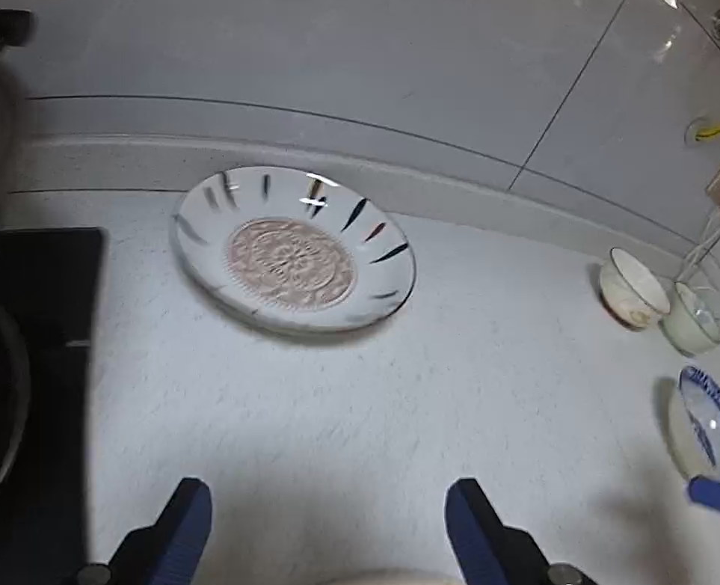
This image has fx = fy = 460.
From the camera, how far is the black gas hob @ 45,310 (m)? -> 0.251
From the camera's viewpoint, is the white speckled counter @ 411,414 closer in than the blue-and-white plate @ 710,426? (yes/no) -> yes
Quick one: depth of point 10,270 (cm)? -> 26.0
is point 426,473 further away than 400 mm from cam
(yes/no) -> no
